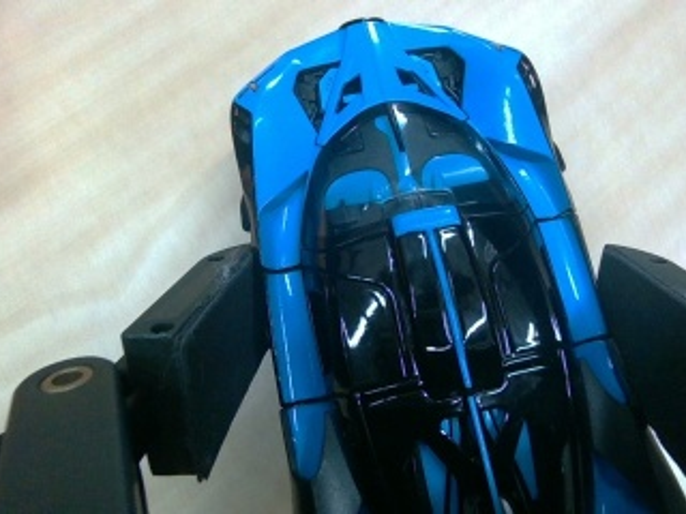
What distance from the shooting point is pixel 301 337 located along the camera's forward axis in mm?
83

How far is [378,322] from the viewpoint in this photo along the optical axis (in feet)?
0.256

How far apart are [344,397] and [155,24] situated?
156mm

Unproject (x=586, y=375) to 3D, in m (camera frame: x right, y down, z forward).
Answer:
(0.041, 0.020, 0.075)

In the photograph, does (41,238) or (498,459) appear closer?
(498,459)

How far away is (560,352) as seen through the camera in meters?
0.074

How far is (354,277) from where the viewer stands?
0.081 metres

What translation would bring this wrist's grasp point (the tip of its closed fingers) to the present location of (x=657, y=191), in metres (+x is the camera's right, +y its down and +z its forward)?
(0.074, -0.027, 0.019)

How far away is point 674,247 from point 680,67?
2.47 inches

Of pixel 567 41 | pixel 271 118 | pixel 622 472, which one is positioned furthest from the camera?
pixel 567 41

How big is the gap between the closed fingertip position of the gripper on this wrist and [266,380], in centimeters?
4.8

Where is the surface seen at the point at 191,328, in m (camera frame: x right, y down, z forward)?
(-0.022, 0.010, 0.070)

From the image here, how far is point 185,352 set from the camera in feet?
0.221

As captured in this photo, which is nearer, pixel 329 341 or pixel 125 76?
pixel 329 341

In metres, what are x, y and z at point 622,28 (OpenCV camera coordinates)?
(0.094, -0.077, 0.148)

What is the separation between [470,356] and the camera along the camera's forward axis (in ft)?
0.242

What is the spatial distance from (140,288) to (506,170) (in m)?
0.111

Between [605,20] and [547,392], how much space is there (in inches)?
5.51

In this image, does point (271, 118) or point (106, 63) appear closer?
point (271, 118)

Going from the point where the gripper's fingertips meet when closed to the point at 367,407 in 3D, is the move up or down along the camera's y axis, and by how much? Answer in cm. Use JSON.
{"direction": "down", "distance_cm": 1.7}

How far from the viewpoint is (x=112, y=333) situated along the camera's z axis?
0.140 m

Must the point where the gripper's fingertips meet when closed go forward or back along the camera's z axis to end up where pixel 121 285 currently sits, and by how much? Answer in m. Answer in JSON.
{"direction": "forward", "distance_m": 0.032}

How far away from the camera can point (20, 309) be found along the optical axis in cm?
14.6

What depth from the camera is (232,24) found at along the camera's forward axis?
16.7 cm

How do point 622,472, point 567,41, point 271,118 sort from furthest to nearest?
point 567,41 > point 271,118 > point 622,472

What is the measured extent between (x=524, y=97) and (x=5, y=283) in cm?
15.5
